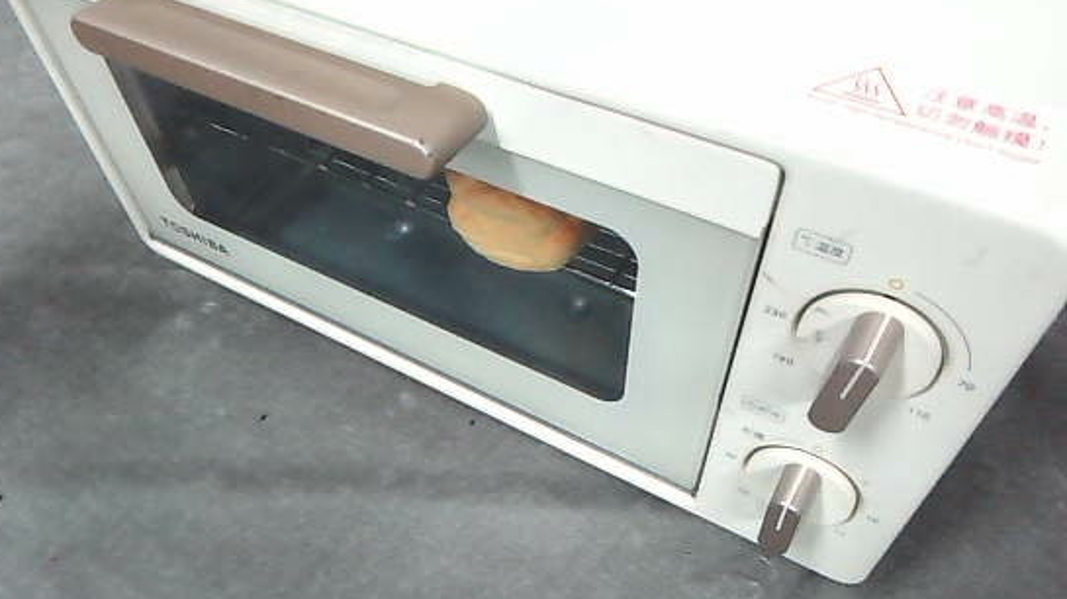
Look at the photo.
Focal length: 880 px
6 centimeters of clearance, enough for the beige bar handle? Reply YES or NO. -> YES
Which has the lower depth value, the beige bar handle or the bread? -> beige bar handle
